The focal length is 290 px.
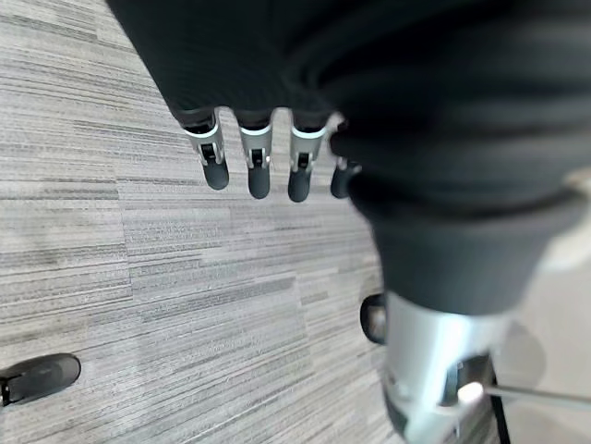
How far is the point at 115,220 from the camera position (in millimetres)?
546

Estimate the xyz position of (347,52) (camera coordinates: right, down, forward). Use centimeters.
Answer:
(0.8, -3.3, 5.1)

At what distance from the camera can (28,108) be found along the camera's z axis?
0.496 meters

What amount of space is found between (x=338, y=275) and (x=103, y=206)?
0.609m

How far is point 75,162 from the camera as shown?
20.63 inches

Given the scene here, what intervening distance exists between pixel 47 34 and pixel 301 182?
26.89 inches

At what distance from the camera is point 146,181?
58.8cm

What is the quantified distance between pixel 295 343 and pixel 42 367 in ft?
1.608

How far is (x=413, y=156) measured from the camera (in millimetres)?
50

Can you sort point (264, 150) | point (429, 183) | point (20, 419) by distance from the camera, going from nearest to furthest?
point (429, 183)
point (264, 150)
point (20, 419)

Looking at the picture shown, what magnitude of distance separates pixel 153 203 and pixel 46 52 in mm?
325

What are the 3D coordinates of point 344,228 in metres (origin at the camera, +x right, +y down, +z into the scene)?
(0.140, -0.034, 0.931)

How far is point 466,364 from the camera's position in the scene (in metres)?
0.068

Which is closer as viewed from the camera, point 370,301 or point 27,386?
point 27,386

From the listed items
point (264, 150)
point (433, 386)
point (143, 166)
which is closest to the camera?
point (433, 386)

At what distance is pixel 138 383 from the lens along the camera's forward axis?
1.727 ft

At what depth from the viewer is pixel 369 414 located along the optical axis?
33.33 inches

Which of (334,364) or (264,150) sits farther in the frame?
(334,364)

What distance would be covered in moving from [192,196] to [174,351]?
1.061 feet

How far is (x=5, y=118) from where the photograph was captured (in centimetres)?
47.5

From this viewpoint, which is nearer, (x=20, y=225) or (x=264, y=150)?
(x=264, y=150)

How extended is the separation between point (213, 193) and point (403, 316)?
25.74 inches

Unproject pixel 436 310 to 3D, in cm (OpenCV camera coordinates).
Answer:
(3.0, 1.6, 6.4)
